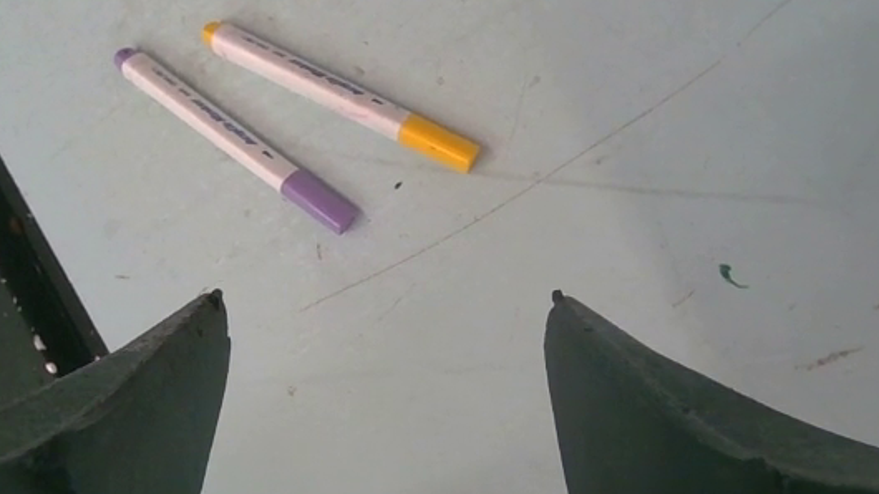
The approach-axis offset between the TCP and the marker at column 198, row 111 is 14.2 cm.
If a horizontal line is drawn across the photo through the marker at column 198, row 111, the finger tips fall below it.
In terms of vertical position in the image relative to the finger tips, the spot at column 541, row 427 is further down.
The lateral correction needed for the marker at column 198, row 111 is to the left.
